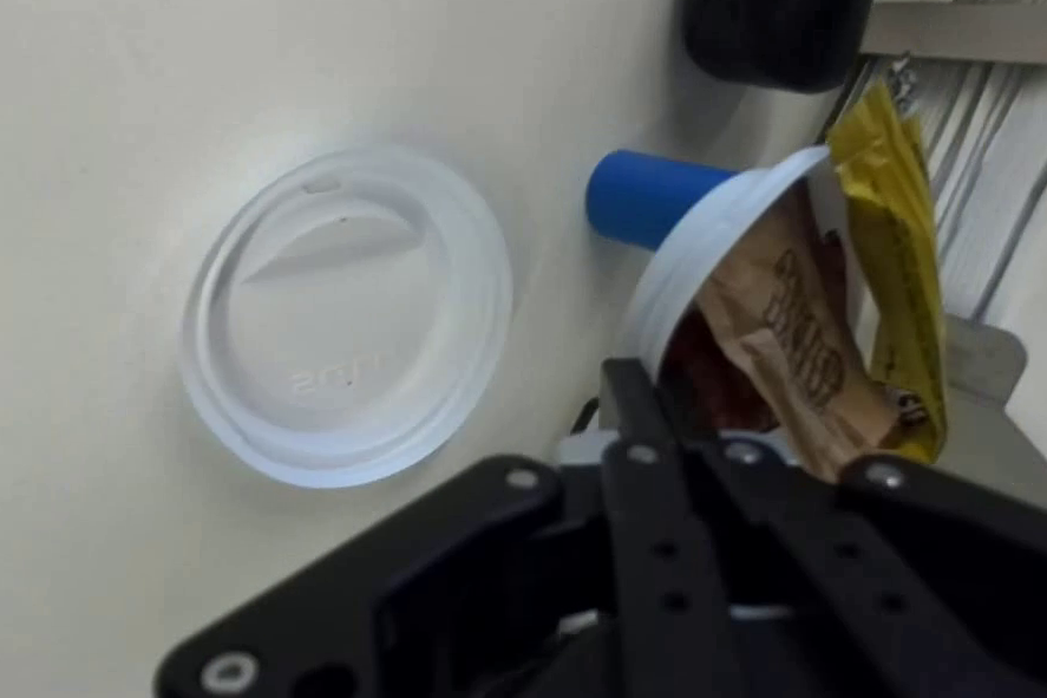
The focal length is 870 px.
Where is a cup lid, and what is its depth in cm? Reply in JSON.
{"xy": [351, 293], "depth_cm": 24.0}
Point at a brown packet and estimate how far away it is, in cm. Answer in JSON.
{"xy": [782, 331], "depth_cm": 16.9}
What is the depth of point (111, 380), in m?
0.212
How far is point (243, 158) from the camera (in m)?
0.215
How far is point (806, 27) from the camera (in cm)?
25.4
